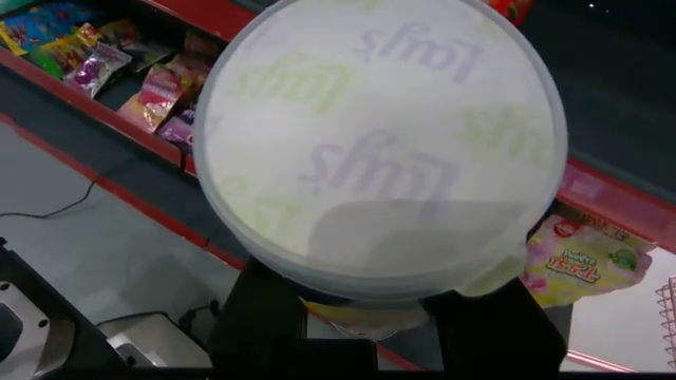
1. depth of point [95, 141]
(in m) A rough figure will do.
1.20
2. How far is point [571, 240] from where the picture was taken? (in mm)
577
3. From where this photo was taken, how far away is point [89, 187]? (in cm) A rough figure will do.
120
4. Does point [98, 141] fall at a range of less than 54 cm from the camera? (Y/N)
N
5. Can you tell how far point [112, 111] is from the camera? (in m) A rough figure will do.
0.81
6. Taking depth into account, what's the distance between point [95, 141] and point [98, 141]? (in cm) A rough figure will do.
1
